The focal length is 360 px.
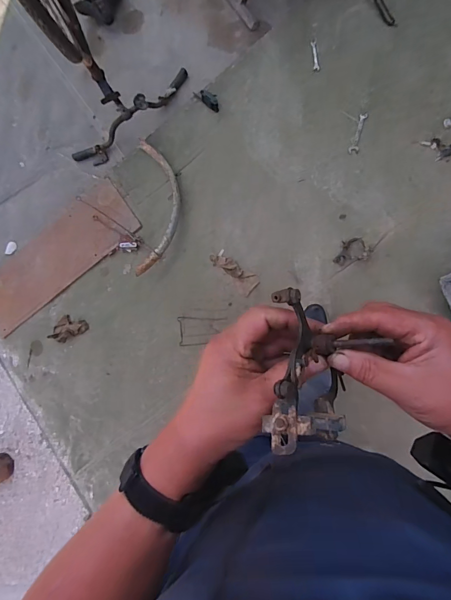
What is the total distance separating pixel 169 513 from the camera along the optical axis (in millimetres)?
282

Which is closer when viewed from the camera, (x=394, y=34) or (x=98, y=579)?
(x=98, y=579)

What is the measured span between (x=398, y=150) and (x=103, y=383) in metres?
1.336

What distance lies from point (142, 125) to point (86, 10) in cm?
49.6

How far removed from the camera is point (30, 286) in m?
1.436

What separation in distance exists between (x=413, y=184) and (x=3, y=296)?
158.0cm

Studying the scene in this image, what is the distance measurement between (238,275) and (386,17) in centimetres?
99.6

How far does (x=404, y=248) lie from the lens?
1.173m

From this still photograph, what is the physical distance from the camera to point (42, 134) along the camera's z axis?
1463 millimetres

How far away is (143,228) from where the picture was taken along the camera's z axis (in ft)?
4.476

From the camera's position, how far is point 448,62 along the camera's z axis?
1.156 m

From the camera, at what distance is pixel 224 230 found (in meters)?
1.319

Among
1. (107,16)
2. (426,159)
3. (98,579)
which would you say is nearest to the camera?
(98,579)

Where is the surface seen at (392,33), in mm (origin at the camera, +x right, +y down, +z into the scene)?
(559, -895, 1210)

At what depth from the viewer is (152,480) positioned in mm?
277

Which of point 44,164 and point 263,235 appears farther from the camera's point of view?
point 44,164

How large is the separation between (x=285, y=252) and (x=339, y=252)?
0.180 metres

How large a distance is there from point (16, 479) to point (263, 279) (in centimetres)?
126.6

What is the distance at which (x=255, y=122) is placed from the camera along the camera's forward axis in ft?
4.241

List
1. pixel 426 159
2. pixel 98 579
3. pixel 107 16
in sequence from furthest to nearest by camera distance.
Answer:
pixel 107 16 > pixel 426 159 > pixel 98 579

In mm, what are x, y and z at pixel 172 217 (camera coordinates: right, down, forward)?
(-189, -297, 1297)

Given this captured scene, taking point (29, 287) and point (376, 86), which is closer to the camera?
point (376, 86)

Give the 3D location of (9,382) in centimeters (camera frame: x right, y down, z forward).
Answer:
(-87.1, 33.2, 145.8)
